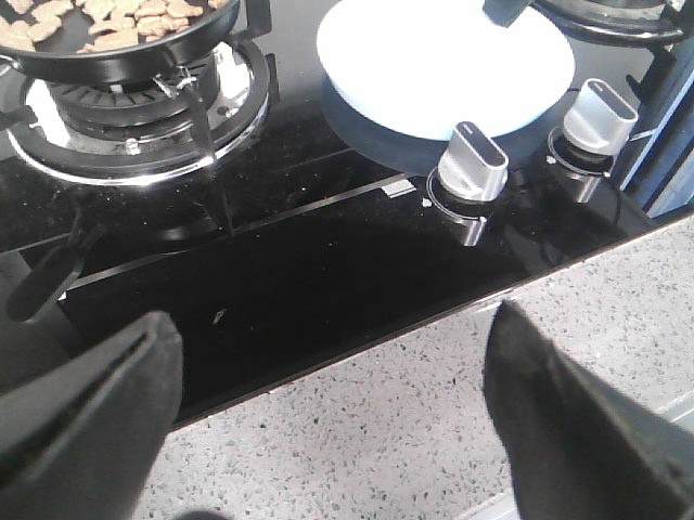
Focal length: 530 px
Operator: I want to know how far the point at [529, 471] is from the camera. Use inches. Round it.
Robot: 4 in.
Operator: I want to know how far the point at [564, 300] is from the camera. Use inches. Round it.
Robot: 11 in.
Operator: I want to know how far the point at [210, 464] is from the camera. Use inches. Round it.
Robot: 9 in.
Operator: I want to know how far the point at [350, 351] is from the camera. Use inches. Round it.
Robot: 11 in.
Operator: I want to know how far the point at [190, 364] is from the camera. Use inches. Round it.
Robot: 10 in.
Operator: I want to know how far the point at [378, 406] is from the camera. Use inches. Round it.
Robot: 10 in.
